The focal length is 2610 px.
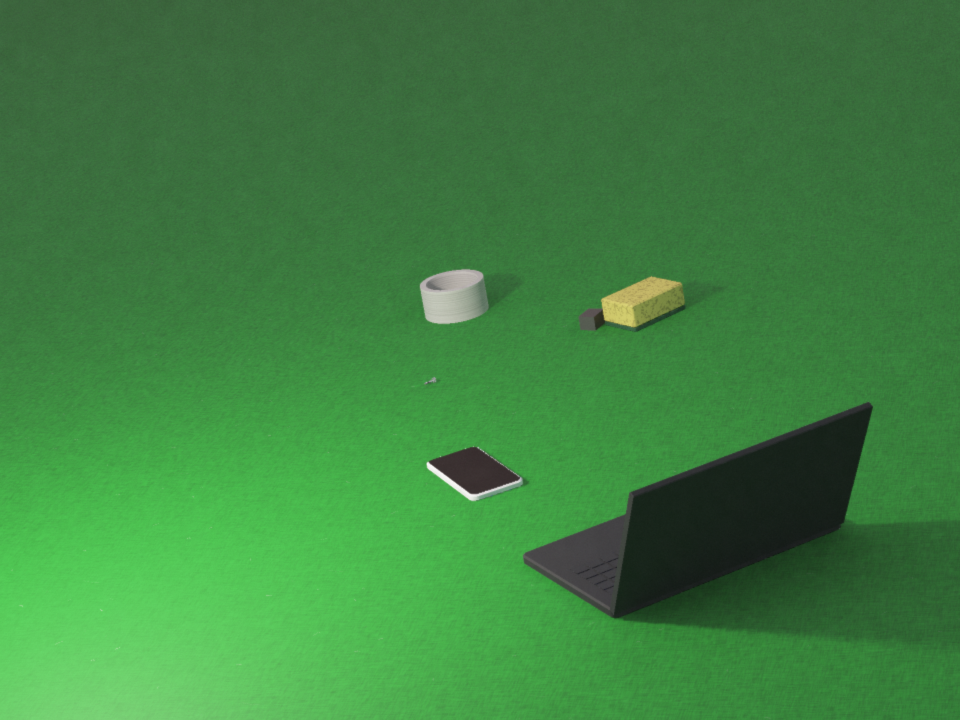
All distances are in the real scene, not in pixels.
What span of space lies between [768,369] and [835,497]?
1.809 ft

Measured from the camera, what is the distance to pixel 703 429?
3221mm

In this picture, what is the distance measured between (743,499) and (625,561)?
5.74 inches

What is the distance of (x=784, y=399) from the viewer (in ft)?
10.72

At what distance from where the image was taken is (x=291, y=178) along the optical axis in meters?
4.61

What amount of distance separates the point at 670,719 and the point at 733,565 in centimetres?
31.8

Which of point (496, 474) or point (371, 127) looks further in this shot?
point (371, 127)

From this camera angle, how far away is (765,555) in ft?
9.33

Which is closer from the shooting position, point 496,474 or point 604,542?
point 604,542

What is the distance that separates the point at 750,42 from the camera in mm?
4973

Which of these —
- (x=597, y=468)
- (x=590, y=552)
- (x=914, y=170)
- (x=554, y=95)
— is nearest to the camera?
(x=590, y=552)

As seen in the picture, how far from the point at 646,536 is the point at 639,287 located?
98.3cm

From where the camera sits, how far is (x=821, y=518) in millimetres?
2853

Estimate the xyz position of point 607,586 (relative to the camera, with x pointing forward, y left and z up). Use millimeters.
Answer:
(2819, -138, -245)

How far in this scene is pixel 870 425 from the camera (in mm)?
3146

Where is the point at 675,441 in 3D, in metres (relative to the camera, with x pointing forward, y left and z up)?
(3.200, -0.240, -0.100)

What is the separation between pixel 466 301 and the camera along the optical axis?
3739 mm
